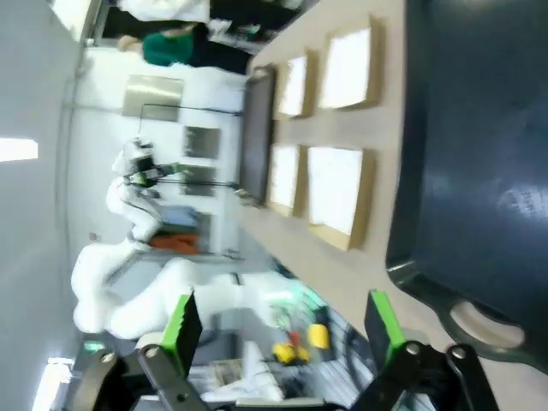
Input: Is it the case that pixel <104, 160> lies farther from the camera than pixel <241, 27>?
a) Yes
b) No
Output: a)
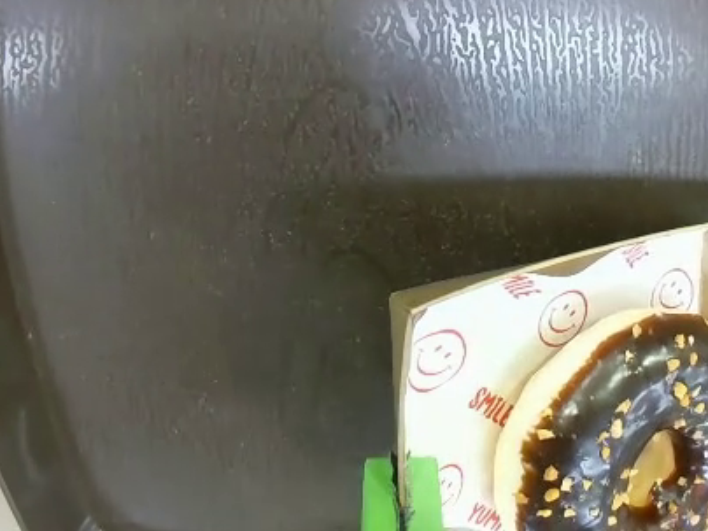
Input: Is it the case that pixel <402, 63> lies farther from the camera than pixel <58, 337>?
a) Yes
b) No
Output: b)
